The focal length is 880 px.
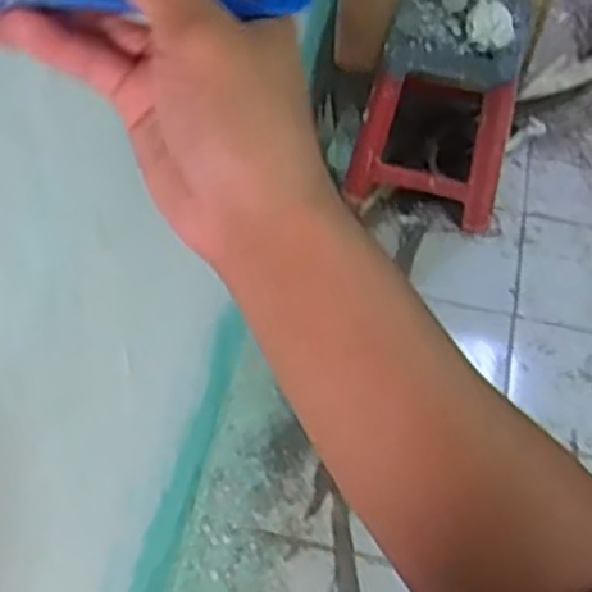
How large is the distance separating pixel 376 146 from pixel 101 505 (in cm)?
119.6

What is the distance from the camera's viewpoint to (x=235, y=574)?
1.551m

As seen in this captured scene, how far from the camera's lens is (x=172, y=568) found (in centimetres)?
146.9

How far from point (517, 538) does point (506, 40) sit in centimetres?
149.2

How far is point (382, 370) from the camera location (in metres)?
0.339

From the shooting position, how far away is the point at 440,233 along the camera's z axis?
200.4 centimetres

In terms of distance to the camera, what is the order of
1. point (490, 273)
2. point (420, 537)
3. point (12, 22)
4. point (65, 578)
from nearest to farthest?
point (12, 22) < point (420, 537) < point (65, 578) < point (490, 273)

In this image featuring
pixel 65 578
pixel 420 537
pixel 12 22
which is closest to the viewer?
pixel 12 22

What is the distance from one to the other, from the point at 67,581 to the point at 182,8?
756 mm

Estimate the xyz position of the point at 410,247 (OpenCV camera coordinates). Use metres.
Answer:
(0.265, -0.110, 2.039)

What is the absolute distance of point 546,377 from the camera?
182.4 centimetres

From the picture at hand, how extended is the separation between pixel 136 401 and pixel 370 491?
0.647 meters

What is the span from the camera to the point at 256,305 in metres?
0.339

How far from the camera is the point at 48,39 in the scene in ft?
1.060

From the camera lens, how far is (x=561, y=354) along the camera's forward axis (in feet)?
6.009

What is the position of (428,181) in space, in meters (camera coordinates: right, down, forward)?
(0.298, -0.257, 1.986)

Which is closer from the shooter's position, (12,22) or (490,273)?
(12,22)

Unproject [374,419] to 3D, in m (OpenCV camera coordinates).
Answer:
(0.031, 0.049, 0.347)

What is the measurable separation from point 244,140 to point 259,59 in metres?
0.031

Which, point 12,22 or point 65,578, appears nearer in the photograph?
point 12,22

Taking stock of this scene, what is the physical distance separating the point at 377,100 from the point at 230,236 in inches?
62.88

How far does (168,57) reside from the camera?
296 mm
